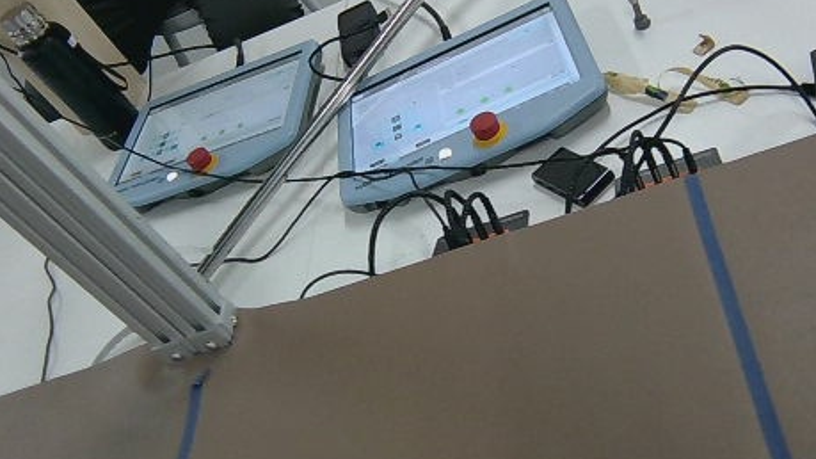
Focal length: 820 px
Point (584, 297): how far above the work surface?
Approximately 0 cm
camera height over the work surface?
Approximately 42 cm
